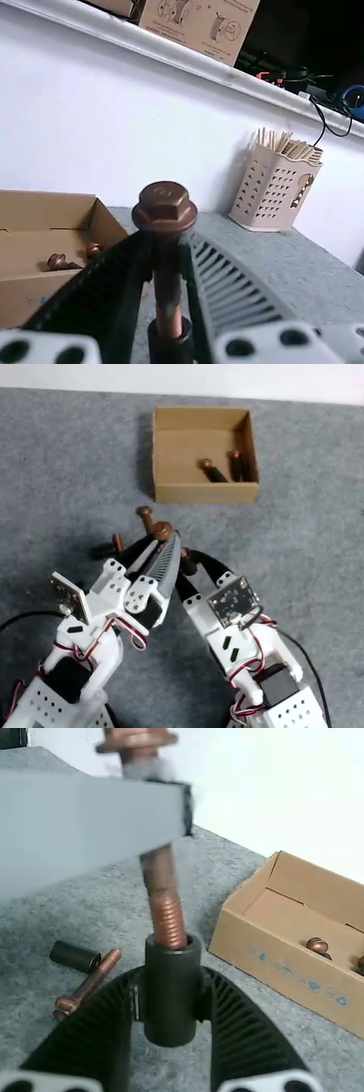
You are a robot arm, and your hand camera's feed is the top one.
### If you measured from the camera, how much farther would point (24, 41) be than the copper-coloured bolt at pixel (164, 209)? Give it in mm. Just the number.
286

### So how far is the copper-coloured bolt at pixel (164, 209) from the white wall at pixel (47, 114)? Give it in mm. Just the number.
386

### How far do you reckon point (123, 265) is from point (24, 41)? Give it in mm. Just the number.
381

### Please compare the white wall at pixel (47, 114) and point (123, 265) and say which is nearer to the camera.
point (123, 265)

